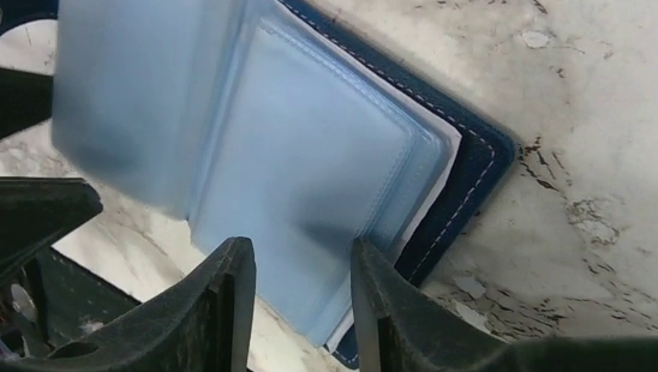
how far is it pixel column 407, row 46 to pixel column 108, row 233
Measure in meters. 0.190
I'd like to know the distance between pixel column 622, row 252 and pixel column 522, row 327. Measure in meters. 0.034
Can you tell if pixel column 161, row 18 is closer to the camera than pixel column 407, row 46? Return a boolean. false
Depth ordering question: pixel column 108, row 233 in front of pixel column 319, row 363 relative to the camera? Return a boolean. false
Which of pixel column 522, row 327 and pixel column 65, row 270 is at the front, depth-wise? pixel column 522, row 327
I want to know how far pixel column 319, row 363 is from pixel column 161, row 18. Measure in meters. 0.131
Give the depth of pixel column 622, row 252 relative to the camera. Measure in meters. 0.117
